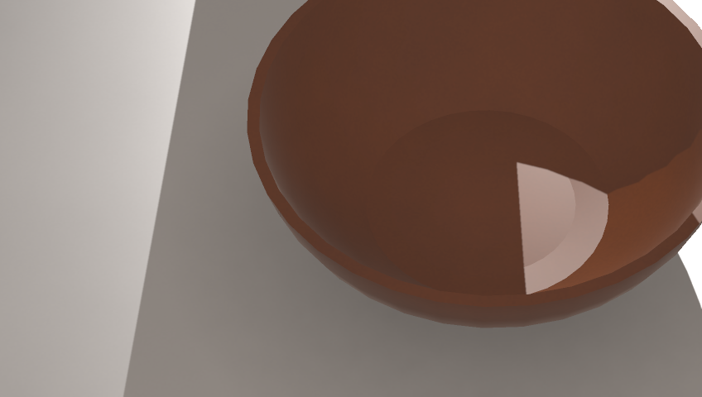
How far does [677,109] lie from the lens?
16.36 inches

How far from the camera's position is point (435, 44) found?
0.443m

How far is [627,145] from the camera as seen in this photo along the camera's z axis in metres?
0.426

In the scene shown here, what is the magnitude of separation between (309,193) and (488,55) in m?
0.068

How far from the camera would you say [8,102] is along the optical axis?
18.10 inches

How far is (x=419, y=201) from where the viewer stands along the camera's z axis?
426 millimetres

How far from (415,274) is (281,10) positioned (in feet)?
0.348

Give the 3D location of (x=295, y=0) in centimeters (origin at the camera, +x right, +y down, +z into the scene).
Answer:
(-1.6, -5.8, 48.0)

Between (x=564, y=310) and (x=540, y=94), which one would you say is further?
(x=540, y=94)

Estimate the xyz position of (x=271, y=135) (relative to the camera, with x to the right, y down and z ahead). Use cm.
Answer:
(-2.0, -1.6, 40.5)

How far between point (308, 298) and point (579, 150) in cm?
8.3

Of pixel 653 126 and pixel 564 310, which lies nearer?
pixel 564 310

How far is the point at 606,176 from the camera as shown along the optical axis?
1.402 ft

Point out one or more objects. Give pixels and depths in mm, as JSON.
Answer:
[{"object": "bowl", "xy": [484, 149], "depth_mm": 436}]

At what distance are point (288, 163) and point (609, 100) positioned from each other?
0.089 metres

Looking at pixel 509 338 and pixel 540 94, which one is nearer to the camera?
pixel 509 338

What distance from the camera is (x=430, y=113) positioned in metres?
0.443

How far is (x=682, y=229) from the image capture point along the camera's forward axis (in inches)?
14.59
